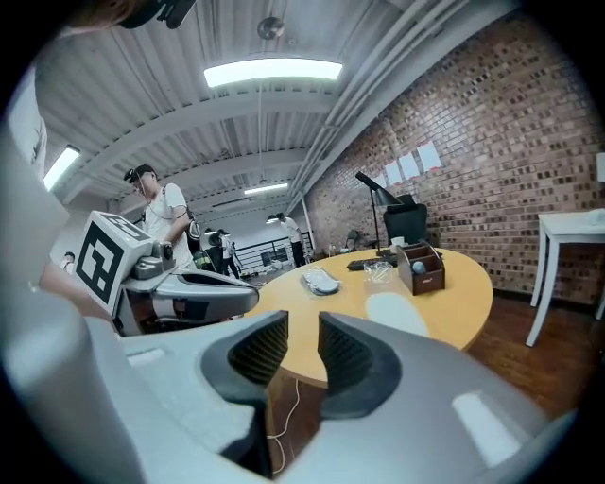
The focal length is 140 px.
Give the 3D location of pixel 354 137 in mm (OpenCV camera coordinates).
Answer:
(870, -1813, 2085)

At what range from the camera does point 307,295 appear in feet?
1.739

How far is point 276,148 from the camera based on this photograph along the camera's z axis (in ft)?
9.546

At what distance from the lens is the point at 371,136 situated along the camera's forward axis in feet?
5.806

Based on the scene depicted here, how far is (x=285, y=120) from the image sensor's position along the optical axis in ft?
6.756

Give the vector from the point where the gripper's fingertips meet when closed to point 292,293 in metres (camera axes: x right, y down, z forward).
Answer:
(-0.042, 0.169, 0.470)

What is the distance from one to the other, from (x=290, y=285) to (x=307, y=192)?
463.8cm

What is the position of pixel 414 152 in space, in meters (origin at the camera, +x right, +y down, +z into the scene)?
(1.305, -1.048, 1.264)

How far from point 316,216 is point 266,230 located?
2000 millimetres

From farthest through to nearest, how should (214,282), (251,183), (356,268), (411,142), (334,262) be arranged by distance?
(251,183) → (411,142) → (334,262) → (356,268) → (214,282)

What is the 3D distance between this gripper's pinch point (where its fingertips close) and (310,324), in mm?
291

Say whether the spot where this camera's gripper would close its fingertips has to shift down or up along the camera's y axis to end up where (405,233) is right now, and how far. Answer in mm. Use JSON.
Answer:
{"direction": "up", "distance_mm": 131}

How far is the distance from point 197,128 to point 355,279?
9.472 ft

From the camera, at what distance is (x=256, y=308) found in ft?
1.619

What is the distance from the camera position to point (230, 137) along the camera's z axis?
206.8 cm

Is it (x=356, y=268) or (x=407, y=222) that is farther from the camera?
(x=407, y=222)

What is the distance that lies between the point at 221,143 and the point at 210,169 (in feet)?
2.312

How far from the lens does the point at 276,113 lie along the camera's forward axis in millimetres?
1843

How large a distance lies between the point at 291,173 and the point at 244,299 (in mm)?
4671

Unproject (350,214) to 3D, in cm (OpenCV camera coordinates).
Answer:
(96.8, -56.8, 287.7)

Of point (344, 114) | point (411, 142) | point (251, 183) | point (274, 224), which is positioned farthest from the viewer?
point (274, 224)

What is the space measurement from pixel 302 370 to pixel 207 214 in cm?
587.7

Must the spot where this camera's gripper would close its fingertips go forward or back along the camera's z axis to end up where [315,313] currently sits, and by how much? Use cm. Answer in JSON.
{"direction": "forward", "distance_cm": 28.5}

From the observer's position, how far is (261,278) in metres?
3.929

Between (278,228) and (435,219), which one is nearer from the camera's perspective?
(435,219)

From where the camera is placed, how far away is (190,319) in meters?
0.101

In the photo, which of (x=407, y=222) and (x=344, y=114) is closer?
(x=407, y=222)
